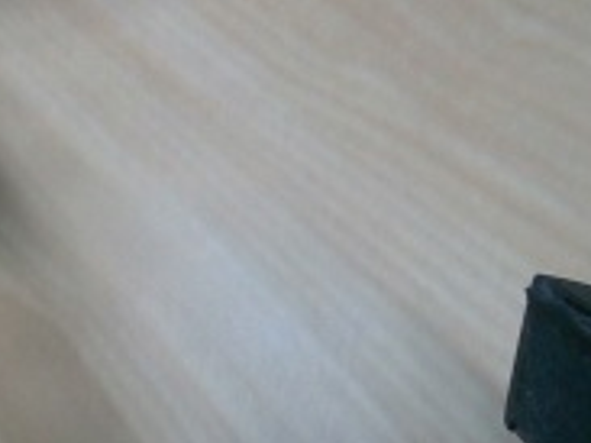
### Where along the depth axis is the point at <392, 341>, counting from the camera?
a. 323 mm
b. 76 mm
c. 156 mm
c

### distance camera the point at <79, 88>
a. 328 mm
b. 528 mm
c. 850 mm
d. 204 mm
d

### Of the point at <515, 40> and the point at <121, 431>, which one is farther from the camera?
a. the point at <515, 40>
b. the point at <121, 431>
a

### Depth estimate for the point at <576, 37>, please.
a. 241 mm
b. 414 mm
a

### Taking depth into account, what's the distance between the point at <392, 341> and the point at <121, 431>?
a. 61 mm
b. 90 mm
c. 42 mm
a

